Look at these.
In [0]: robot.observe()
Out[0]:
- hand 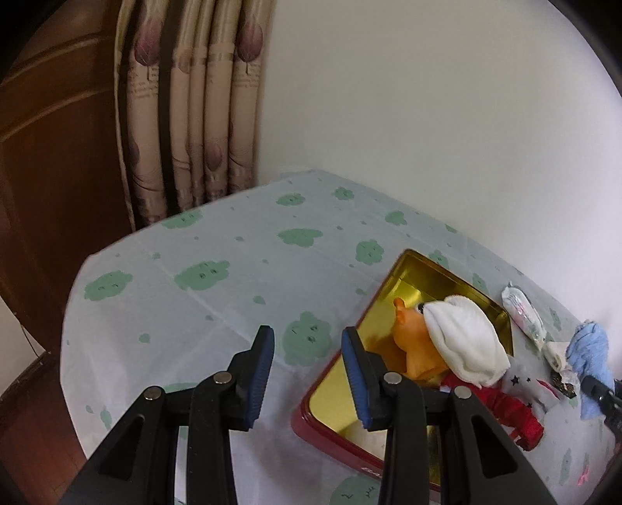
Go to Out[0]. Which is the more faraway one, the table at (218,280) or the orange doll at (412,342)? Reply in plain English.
As for the table at (218,280) and the orange doll at (412,342), the farther away is the table.
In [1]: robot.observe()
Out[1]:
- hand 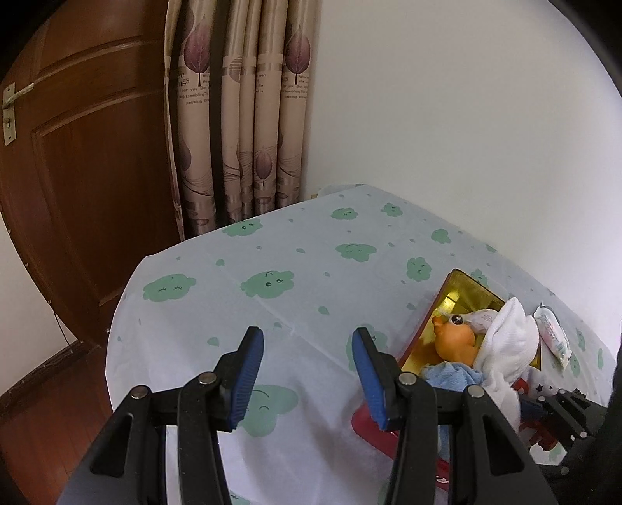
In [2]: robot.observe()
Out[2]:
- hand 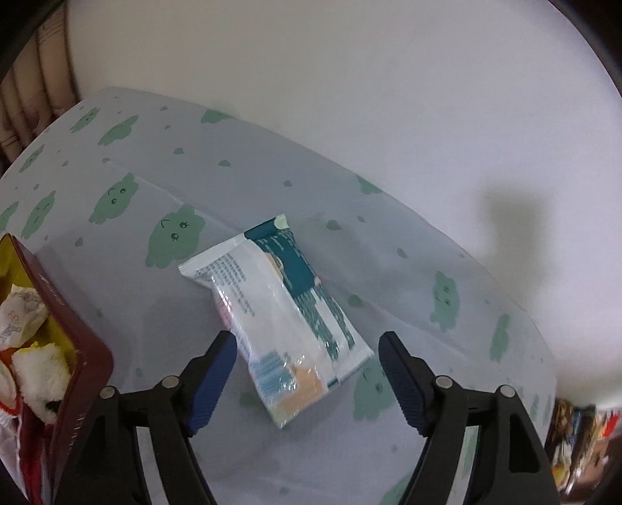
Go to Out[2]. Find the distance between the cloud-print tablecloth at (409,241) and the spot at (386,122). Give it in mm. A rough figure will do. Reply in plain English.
The segment joining the cloud-print tablecloth at (409,241) and the spot at (386,122) has a length of 127 mm.
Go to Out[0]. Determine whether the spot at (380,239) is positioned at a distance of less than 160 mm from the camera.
no
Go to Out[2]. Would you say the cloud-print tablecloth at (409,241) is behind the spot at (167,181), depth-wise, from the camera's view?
yes
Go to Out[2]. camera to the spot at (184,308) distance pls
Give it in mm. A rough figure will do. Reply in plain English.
Relative to the camera, the spot at (184,308) sits at a depth of 162 mm.
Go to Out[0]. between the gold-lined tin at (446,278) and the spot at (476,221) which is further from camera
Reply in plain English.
Comparing the gold-lined tin at (446,278) with the spot at (476,221), the object at greater depth is the spot at (476,221).
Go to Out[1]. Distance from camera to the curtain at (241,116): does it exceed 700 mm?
no
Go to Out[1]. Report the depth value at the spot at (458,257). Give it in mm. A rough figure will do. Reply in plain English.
The camera is separated from the spot at (458,257) by 393 mm.
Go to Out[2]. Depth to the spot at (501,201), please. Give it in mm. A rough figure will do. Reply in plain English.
Looking through the camera, the spot at (501,201) is about 179 mm away.
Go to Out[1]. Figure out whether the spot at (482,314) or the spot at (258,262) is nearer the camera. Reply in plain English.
In the comparison between the spot at (258,262) and the spot at (482,314), the closer to the camera is the spot at (482,314).
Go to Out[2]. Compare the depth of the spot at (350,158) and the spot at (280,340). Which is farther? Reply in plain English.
Out of the spot at (350,158) and the spot at (280,340), the one further from the camera is the spot at (350,158).
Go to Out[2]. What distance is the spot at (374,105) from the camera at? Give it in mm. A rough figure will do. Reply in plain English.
The camera sees the spot at (374,105) at a depth of 177 mm.
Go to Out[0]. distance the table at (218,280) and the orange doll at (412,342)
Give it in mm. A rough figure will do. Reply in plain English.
A string stretched from the table at (218,280) to the orange doll at (412,342) would measure 204 mm.
